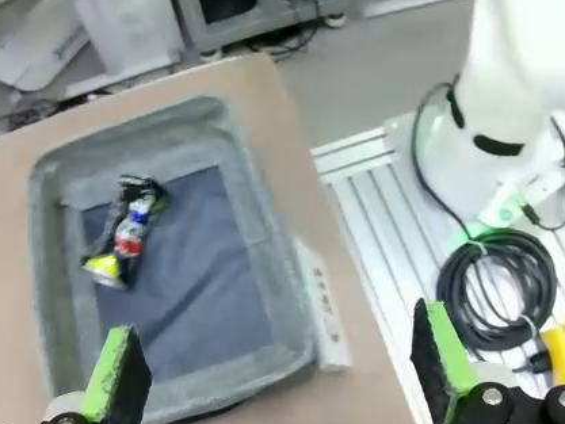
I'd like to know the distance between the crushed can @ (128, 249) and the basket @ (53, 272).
~81mm
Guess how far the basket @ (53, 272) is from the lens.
~442mm
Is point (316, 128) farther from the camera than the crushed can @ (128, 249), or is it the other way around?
point (316, 128)
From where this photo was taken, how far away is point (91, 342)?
~445mm
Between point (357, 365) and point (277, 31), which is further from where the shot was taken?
point (277, 31)
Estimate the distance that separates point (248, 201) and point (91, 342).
~213mm
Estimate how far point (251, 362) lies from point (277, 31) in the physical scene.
~1634mm
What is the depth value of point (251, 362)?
~431mm
